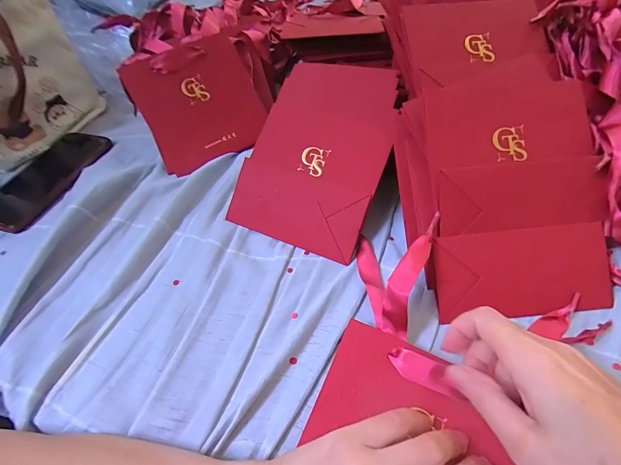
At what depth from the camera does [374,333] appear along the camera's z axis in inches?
9.62

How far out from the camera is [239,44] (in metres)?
0.43

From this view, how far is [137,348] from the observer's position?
0.859ft

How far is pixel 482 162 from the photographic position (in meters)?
0.27

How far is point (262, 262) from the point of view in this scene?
305 mm

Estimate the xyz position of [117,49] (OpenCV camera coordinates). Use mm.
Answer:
(-315, -300, 522)

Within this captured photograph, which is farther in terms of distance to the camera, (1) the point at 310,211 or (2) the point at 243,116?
(2) the point at 243,116

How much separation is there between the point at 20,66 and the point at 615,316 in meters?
0.66

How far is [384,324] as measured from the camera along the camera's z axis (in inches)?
9.67

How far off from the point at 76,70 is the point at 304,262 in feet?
1.54

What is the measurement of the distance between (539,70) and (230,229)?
1.096 ft

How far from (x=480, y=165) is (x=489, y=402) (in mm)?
179

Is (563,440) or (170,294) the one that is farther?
(170,294)

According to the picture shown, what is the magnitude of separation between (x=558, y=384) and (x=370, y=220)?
0.651 feet

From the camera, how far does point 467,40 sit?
0.31m

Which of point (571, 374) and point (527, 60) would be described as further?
point (527, 60)

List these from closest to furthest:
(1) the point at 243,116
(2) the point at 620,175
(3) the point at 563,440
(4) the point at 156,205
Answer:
(3) the point at 563,440, (2) the point at 620,175, (4) the point at 156,205, (1) the point at 243,116

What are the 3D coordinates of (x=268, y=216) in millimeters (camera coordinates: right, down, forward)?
(-43, -17, 327)

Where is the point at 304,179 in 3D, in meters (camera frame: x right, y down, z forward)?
(-0.006, -0.054, 0.324)

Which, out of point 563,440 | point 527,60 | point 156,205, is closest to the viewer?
point 563,440

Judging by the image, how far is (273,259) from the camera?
30.7cm

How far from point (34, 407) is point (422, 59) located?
0.43 metres

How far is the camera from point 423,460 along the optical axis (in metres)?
0.17
